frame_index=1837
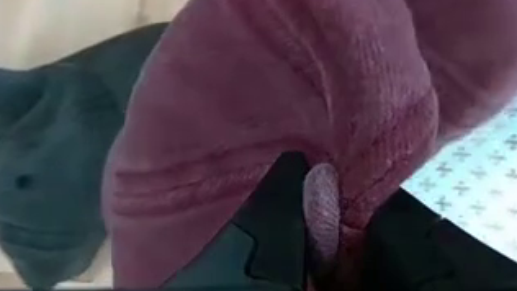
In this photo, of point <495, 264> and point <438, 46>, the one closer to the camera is point <495, 264>.
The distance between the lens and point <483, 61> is 11 cm.
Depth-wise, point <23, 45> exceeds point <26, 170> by 8 cm.
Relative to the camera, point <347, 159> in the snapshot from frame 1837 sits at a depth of 9 cm.
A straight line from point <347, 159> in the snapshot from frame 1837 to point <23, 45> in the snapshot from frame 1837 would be 44 cm long.
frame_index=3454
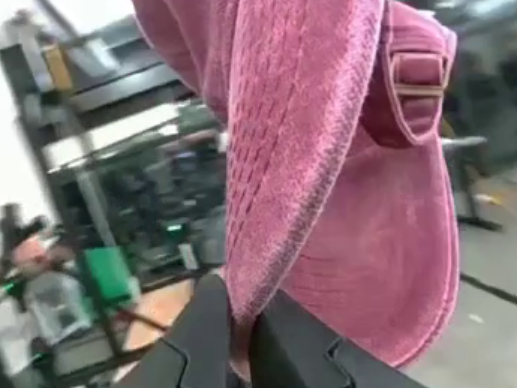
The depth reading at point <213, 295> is 9 cm.
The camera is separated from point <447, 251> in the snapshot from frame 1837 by 7 cm.
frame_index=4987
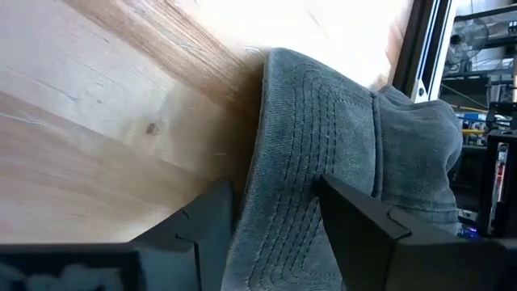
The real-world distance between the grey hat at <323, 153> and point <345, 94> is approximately 4 cm.
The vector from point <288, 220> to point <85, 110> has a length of 8 cm.
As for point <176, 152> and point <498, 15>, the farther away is point <498, 15>.
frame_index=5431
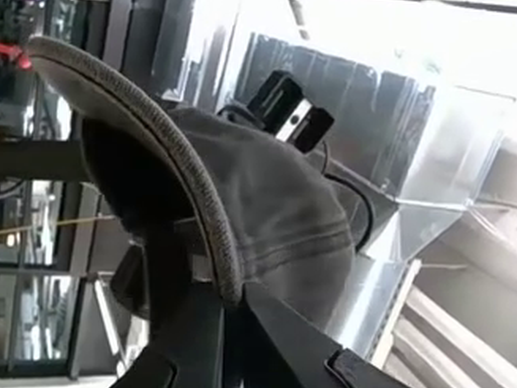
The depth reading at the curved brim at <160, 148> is 11 cm.
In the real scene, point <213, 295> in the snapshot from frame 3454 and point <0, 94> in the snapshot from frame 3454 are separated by 330 cm, point to point.
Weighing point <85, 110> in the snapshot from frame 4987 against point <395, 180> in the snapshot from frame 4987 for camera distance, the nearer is point <85, 110> in the snapshot from frame 4987.
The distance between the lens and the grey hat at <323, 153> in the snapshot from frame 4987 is 11 cm.
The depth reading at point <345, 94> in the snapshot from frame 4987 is 13 cm.
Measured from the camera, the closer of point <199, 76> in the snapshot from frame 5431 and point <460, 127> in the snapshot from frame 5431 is point <460, 127> in the snapshot from frame 5431.
